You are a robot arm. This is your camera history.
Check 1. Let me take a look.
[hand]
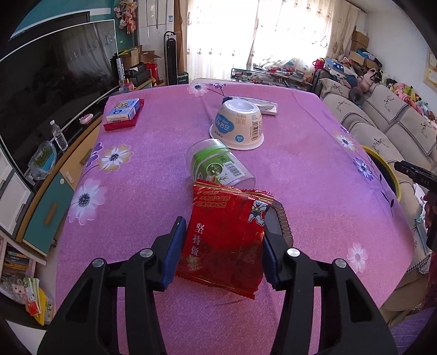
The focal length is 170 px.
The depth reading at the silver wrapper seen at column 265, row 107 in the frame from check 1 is 32.6 centimeters.
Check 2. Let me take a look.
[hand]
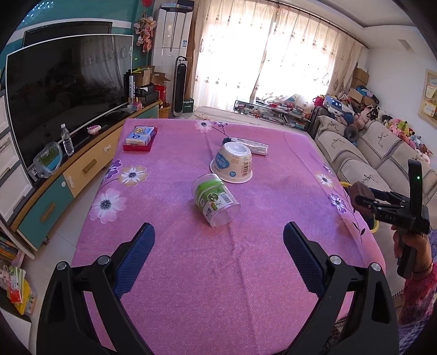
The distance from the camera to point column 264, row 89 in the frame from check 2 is 250.3 centimeters.
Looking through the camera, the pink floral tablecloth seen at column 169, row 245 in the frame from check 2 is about 21.2 centimeters away.
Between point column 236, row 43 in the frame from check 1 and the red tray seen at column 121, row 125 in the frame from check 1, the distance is 269.4 centimeters.
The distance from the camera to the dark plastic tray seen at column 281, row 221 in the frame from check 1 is 14.5 centimeters.
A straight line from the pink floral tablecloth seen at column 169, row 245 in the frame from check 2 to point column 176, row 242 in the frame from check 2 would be 1.1 centimeters long.
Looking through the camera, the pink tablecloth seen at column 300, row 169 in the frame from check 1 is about 23.3 centimeters away.
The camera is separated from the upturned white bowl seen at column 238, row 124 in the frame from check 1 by 23.0 centimeters.
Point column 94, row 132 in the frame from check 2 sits 106.2 centimeters from the camera.
